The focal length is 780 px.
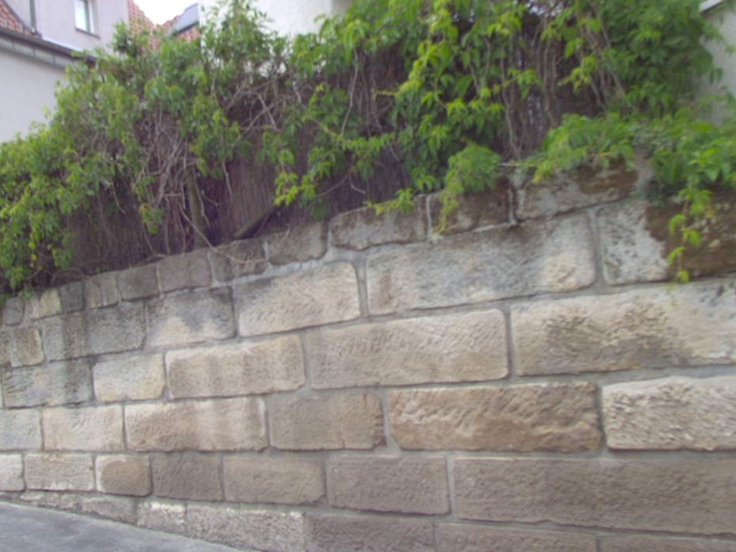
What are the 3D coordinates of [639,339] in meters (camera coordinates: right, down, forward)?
(1.06, 0.25, 3.28)

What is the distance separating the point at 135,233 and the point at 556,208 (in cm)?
321

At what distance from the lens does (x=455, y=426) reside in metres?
3.73

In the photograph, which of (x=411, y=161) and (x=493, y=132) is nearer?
(x=493, y=132)

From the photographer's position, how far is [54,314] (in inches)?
217

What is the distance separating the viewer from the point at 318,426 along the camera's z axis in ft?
13.6

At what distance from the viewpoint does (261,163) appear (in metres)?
4.91

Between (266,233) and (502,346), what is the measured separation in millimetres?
1861

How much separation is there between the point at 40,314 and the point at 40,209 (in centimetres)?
84

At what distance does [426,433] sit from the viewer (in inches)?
149

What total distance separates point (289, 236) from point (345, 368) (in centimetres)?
78

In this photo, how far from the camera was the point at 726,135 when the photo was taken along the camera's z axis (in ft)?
10.6

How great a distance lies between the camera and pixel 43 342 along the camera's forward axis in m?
5.58

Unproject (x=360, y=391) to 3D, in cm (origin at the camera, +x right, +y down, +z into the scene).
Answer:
(-4, 58, 402)

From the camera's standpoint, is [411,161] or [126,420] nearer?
[411,161]

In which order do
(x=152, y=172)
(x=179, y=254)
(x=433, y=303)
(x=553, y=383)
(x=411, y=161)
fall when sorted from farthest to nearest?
1. (x=152, y=172)
2. (x=179, y=254)
3. (x=411, y=161)
4. (x=433, y=303)
5. (x=553, y=383)

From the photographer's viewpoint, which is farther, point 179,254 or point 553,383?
point 179,254

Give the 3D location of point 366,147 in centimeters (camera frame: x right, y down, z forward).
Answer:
(-2, -64, 409)

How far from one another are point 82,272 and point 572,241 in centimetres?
374

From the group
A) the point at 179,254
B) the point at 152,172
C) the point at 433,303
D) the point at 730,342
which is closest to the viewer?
the point at 730,342

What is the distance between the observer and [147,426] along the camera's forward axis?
4933mm

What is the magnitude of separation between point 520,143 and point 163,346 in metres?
2.48

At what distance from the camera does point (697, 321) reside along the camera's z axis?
10.4 ft
